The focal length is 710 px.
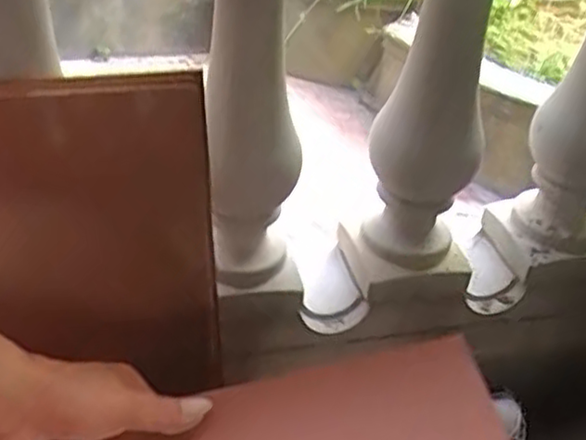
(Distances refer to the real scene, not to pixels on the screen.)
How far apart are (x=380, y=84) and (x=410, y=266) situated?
1.243 meters

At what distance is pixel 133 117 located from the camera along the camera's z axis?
23.57 inches

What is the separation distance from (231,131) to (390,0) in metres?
1.237

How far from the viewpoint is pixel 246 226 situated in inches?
29.61

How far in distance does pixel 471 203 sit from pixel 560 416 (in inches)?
28.33

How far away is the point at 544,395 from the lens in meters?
0.889

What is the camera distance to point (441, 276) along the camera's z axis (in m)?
0.792

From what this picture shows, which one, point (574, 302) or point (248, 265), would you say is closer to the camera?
point (248, 265)

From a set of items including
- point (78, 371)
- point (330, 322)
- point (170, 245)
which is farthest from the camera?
point (330, 322)

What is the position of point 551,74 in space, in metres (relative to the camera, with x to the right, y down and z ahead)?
(0.597, -0.336, 1.665)

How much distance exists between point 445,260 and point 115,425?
45.8cm

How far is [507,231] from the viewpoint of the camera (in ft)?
3.008

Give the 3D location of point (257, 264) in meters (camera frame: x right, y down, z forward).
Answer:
(-0.038, 0.047, 0.755)

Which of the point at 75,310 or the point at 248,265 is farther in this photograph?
the point at 248,265

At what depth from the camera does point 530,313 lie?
2.799 feet

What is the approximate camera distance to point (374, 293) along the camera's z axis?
830 millimetres

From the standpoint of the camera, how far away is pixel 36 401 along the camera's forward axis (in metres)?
0.452

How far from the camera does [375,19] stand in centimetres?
190.1

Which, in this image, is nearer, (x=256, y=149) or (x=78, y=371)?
(x=78, y=371)

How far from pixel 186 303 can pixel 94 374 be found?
7.81 inches

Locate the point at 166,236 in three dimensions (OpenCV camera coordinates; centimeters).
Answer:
(-11.6, 1.5, 64.8)

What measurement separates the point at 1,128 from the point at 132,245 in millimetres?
150

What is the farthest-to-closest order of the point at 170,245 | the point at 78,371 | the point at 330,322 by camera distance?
1. the point at 330,322
2. the point at 170,245
3. the point at 78,371
